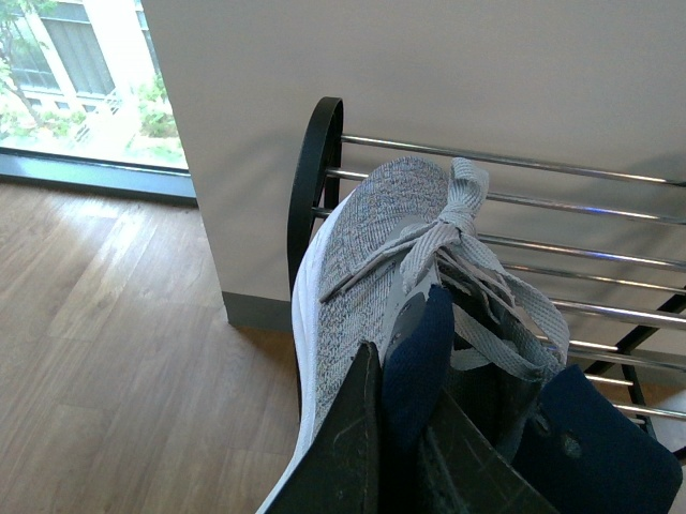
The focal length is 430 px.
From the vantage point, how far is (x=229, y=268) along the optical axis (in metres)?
0.644

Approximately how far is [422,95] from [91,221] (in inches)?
36.76

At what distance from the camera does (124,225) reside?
102.9 cm

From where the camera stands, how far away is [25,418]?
2.313 feet

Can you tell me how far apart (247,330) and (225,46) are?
1.811 feet

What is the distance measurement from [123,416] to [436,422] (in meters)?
0.787

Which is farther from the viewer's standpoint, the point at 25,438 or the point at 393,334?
the point at 25,438

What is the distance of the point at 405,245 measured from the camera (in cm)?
13.2

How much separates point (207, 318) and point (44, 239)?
0.474 metres

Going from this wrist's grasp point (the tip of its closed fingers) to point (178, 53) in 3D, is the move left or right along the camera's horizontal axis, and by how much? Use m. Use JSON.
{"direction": "left", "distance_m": 0.172}

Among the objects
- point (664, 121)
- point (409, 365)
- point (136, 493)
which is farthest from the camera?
point (136, 493)

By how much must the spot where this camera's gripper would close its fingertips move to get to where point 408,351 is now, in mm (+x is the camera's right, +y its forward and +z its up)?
(3, -25, 6)

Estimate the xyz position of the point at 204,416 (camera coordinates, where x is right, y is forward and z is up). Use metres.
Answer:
(-0.235, 0.723, -0.259)

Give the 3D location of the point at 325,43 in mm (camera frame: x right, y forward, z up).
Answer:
(-16, 391, 202)

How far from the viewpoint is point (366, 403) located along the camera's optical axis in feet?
0.239

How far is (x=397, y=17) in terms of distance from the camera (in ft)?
1.196

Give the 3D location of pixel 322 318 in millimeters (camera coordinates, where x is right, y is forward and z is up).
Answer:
(-6, 130, -17)

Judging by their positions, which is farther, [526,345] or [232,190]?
[232,190]

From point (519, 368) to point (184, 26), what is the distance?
423 mm

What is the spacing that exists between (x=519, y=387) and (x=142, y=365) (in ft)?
2.580

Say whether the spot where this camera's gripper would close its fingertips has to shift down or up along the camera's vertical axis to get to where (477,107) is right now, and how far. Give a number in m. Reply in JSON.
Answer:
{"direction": "up", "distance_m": 0.170}

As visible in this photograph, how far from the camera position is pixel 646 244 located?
1.682ft

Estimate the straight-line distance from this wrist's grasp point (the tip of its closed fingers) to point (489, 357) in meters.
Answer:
0.046

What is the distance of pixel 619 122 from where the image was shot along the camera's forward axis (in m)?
0.400

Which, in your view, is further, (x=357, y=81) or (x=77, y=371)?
(x=77, y=371)

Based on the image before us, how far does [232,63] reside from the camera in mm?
421

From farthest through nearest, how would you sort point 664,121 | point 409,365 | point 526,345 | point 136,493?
1. point 136,493
2. point 664,121
3. point 526,345
4. point 409,365
